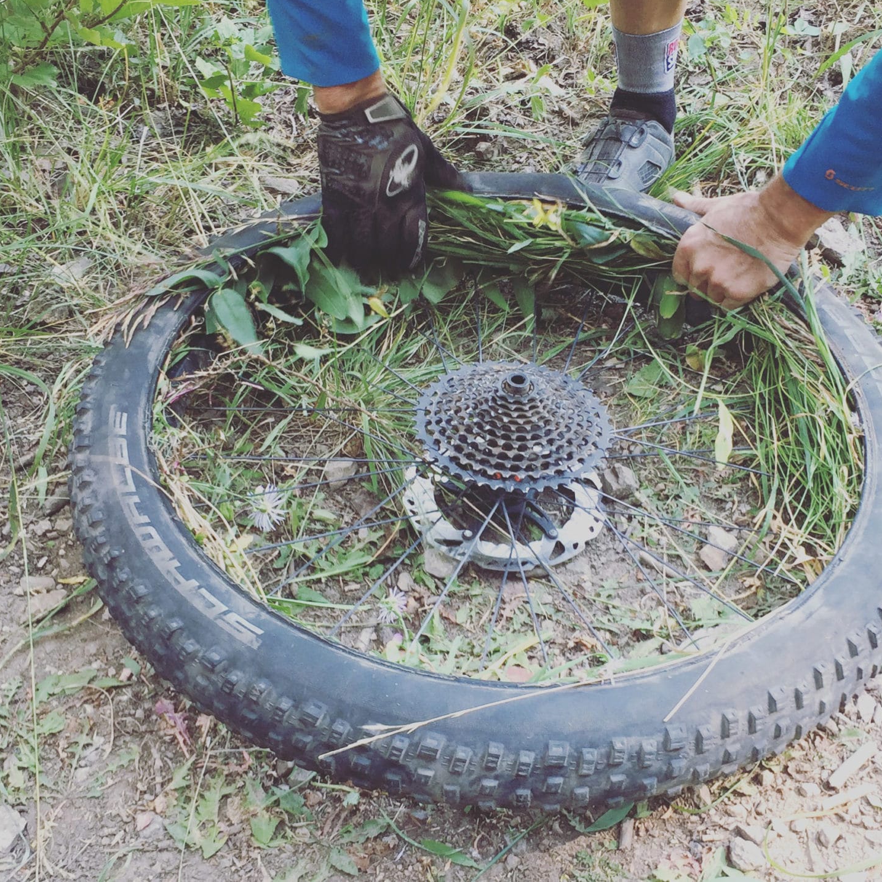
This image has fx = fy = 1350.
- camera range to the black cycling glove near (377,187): 115.7 cm
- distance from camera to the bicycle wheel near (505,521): 110.3 cm
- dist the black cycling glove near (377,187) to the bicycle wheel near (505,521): 30.7 cm
